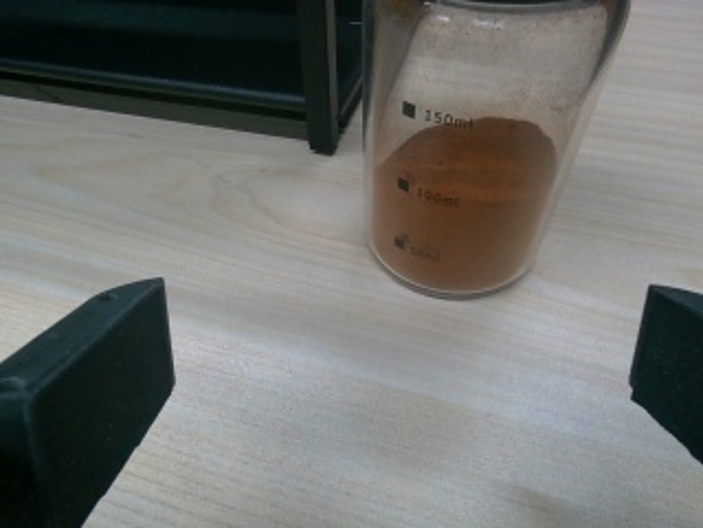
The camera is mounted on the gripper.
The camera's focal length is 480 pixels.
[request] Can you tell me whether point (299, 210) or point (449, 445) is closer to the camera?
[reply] point (449, 445)
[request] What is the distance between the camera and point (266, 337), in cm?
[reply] 19.4
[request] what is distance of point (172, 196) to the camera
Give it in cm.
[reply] 25.6
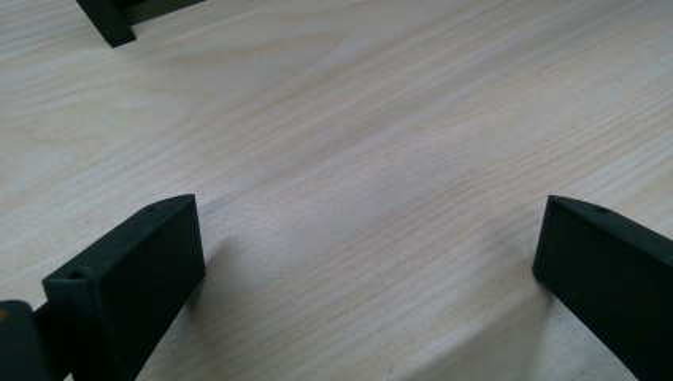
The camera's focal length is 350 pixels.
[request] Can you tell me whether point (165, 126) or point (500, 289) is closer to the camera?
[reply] point (500, 289)
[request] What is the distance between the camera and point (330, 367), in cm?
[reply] 13.0
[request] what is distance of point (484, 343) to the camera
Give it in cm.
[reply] 13.2
